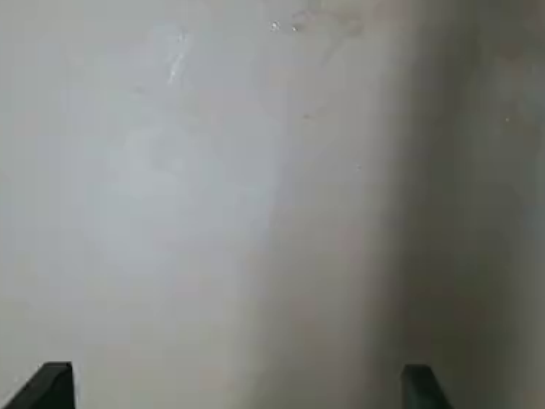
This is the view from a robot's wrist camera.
Looking at this photo, what's the depth of the spot at 221,246?
1) 24 inches
2) 131 inches
3) 75 inches
4) 43 inches
Answer: 1
Looking at this photo, what's the depth of the spot at 276,198?
1) 5 inches
2) 11 inches
3) 51 inches
4) 23 inches
Answer: 4
Looking at this photo, what's the depth of the spot at 152,122?
1) 108 inches
2) 50 inches
3) 234 inches
4) 23 inches
Answer: 4
Looking at this photo, what's the depth of the spot at 195,101?
1) 22 inches
2) 11 inches
3) 16 inches
Answer: 1
Looking at this photo, what's the depth of the spot at 525,112?
1) 10 inches
2) 22 inches
3) 5 inches
Answer: 2
Looking at this photo, what's the depth of the spot at 424,88?
1) 22 inches
2) 11 inches
Answer: 1
